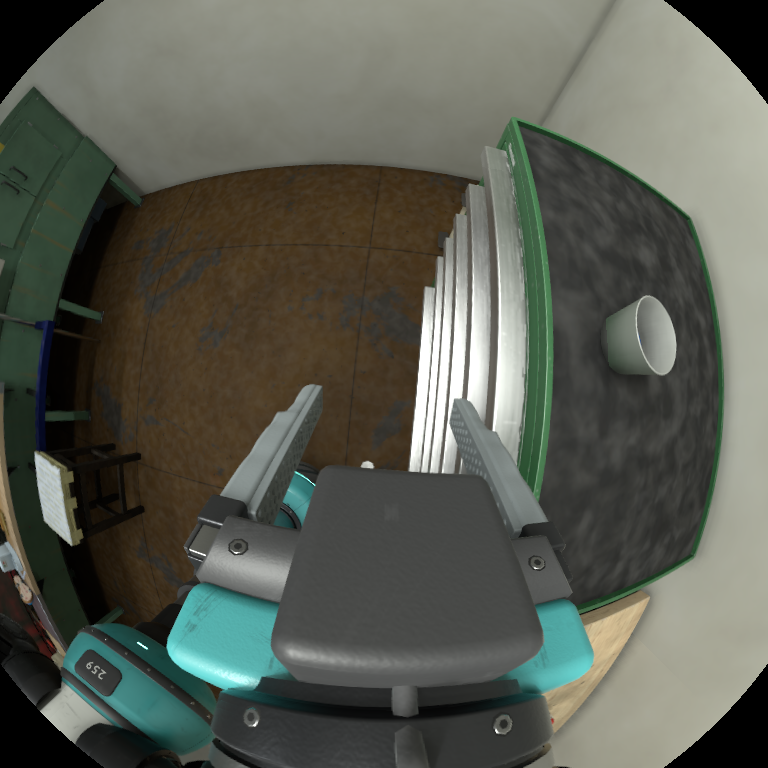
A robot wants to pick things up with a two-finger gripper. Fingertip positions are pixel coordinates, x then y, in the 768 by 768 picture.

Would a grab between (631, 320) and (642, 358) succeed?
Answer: No

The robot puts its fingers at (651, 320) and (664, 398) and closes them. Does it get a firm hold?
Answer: No

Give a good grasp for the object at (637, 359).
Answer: [[626, 298], [645, 381]]

